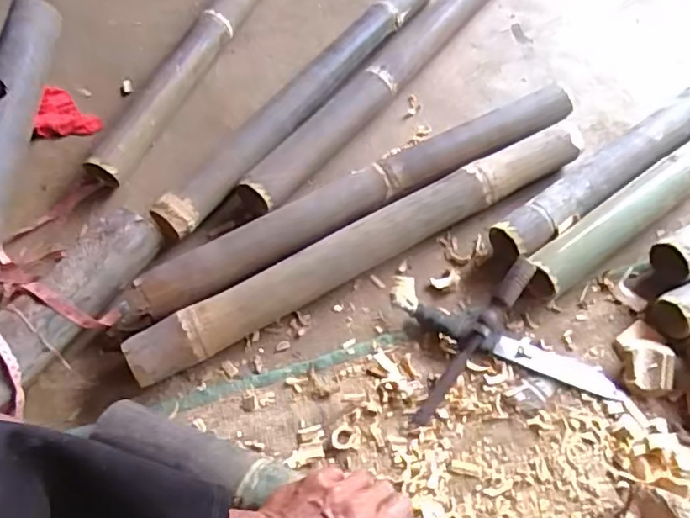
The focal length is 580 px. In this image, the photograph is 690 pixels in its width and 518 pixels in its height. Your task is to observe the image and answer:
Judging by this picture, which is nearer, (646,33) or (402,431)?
(402,431)

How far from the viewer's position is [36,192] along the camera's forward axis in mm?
825

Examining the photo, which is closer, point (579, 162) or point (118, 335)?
point (118, 335)

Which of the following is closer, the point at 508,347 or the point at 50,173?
the point at 508,347

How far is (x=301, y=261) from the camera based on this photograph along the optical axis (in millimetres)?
715

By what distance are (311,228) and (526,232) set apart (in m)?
0.27

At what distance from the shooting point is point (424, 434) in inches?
25.71

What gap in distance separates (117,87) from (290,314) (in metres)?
0.50

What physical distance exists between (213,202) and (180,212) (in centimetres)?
5.2

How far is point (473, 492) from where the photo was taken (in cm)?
62.6

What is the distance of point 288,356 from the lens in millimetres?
710

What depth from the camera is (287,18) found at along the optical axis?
104.1cm

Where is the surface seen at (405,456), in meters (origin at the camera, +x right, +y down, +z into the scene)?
(0.066, 0.216, 0.644)

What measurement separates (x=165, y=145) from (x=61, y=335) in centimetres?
33.7

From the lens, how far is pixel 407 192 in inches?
30.43

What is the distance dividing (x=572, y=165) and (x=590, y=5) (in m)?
0.36

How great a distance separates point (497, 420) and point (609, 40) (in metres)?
0.65

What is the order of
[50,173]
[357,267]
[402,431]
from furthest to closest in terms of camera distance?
[50,173]
[357,267]
[402,431]

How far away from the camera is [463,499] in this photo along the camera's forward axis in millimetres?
622

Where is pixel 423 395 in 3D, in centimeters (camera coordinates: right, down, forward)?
(9.0, 15.6, 67.2)

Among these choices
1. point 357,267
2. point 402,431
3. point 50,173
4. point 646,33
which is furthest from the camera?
point 646,33

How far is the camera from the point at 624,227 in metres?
0.74

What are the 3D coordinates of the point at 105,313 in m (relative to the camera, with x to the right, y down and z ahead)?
(-0.290, 0.065, 0.710)
